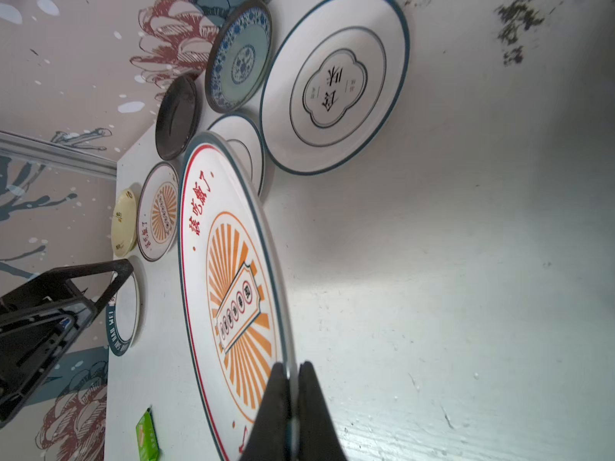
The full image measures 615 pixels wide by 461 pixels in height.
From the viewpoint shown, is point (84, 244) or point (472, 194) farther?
point (84, 244)

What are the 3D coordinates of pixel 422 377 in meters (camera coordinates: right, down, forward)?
(0.089, 0.107, 0.210)

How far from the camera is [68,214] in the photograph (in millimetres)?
639

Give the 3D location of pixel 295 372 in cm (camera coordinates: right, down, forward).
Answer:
(-0.4, 4.3, 8.4)

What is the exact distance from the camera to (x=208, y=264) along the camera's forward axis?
0.189 meters

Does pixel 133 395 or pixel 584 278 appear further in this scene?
pixel 133 395

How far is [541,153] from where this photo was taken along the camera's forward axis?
180 mm

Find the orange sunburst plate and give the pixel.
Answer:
[236, 279]

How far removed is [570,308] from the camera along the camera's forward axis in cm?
16.7

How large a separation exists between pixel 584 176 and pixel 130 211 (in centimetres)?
73.0

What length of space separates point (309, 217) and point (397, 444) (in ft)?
0.662

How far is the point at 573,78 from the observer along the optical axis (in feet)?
0.573

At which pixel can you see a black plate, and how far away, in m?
[179,115], 0.481 m

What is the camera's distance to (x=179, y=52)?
17.22 inches

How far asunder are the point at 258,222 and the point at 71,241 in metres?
0.805

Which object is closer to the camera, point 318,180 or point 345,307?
point 345,307

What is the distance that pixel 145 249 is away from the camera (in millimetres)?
498

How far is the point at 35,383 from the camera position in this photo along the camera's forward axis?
0.165m

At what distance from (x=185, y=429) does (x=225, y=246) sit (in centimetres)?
37.8
